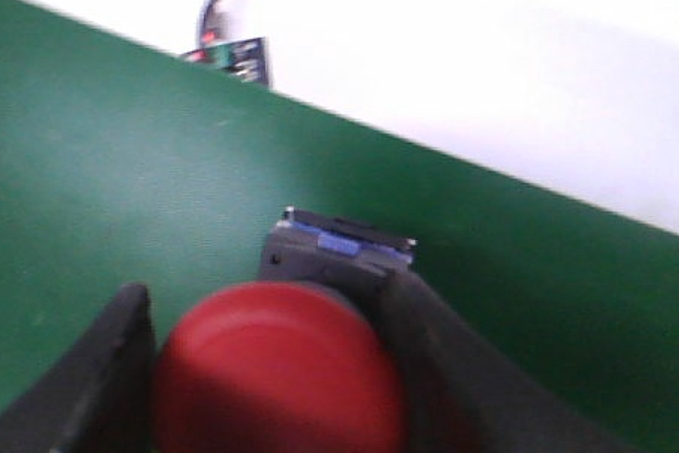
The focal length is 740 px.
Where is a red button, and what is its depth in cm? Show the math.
Pixel: (281, 401)
Edges: (153, 397), (402, 397)
Span in pixels = 402 - 153 = 249 px
Real span ≈ 3.3 cm
Depth = focal length * real span / span in pixels = 740 * 3.3 / 249 = 9.8 cm
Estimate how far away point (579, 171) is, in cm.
28.9
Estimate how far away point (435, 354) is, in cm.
8.7
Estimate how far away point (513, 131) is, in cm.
29.3
